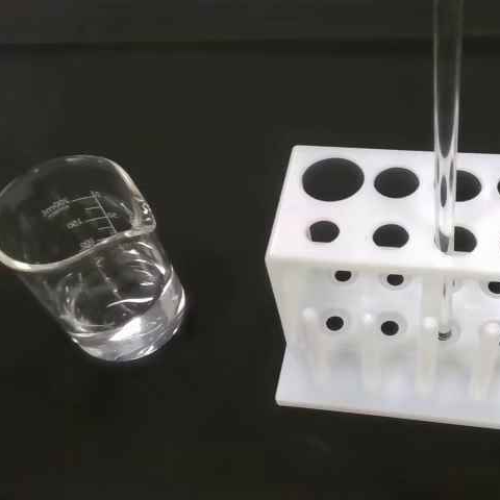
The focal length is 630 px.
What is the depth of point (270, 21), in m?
0.530
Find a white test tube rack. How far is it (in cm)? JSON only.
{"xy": [489, 302], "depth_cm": 35.1}
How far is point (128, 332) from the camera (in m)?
0.332
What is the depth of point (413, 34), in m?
0.505
